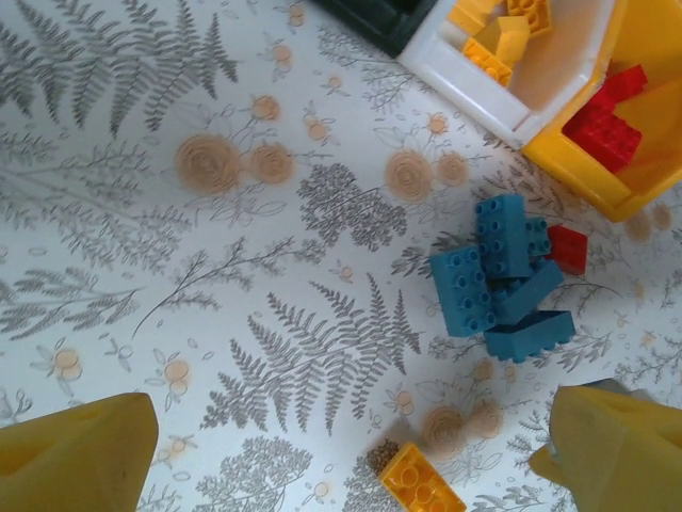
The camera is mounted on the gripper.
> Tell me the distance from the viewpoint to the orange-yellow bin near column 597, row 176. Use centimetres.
33.9 cm
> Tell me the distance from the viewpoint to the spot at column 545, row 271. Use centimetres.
31.9 cm
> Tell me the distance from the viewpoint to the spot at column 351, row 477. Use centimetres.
27.8 cm
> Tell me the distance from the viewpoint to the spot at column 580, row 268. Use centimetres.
35.2 cm
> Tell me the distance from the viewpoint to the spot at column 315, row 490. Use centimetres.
26.9 cm
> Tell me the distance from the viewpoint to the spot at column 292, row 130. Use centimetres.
29.1 cm
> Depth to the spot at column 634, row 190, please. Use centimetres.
35.0 cm
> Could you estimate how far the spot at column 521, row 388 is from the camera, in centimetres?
33.8 cm
